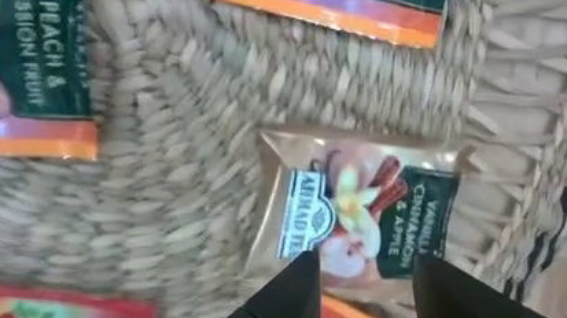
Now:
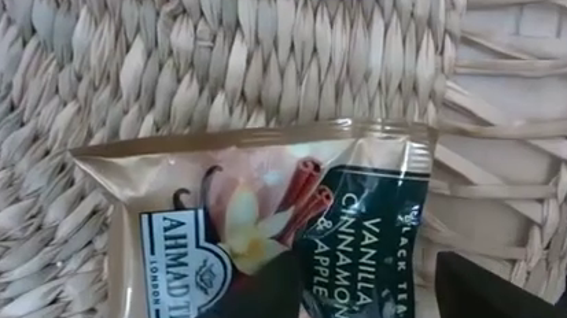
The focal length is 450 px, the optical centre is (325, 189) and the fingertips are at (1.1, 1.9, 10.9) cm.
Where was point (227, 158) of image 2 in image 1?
[344, 145]
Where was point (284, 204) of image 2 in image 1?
[374, 183]
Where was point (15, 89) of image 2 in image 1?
[202, 90]
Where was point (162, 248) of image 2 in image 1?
[298, 194]
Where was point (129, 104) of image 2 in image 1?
[271, 105]
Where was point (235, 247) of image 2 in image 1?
[340, 204]
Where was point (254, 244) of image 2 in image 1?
[352, 206]
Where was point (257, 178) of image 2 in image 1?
[360, 162]
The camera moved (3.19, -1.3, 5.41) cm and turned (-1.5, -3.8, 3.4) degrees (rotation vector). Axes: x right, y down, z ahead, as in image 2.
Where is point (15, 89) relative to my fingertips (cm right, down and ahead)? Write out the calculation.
In image 1: (202, 90)
Lens distortion: small
With the camera's turn undone = (202, 90) rotated by (1.5, 3.8, -3.4) degrees = (227, 86)
Parallax in x = 227 - 15 = 212 px
Pixels from centre = 227 - 325 = -98 px
Depth = (focal length × move right - pixels from centre × move ahead) / parallax = (450 × 3.19 - (-98) × 5.41) / 212 = (1435.5 - (-530.18)) / 212 = 1965.68 / 212 = 9.3 cm
Right of the camera = (x - centre x) × depth / focal length = (15 - 325) × 9.3 / 450 = -6.4 cm
Down from the camera = (y - centre y) × depth / focal length = (89 - 189) × 9.3 / 450 = -2.1 cm
Offset = (right, down, depth) - fingertips = (-6.4, -2.1, 9.3) - (1.1, 1.9, 10.9) = (-7.5, -4.0, -1.6) cm
Between the fingers? no
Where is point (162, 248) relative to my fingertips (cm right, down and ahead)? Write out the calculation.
In image 1: (298, 194)
Lens distortion: small
With the camera's turn undone = (298, 194) rotated by (1.5, 3.8, -3.4) degrees = (328, 183)
Parallax in x = 328 - 162 = 166 px
Pixels from centre = 328 - 325 = 3 px
Depth = (focal length × move right - pixels from centre × move ahead) / parallax = (450 × 3.19 - 3 × 5.41) / 166 = (1435.5 - 16.23) / 166 = 1419.27 / 166 = 8.5 cm
Right of the camera = (x - centre x) × depth / focal length = (162 - 325) × 8.5 / 450 = -3.1 cm
Down from the camera = (y - centre y) × depth / focal length = (248 - 189) × 8.5 / 450 = 1.1 cm
Offset = (right, down, depth) - fingertips = (-3.1, 1.1, 8.5) - (1.1, 1.9, 10.9) = (-4.2, -0.8, -2.4) cm
Between the fingers? maybe
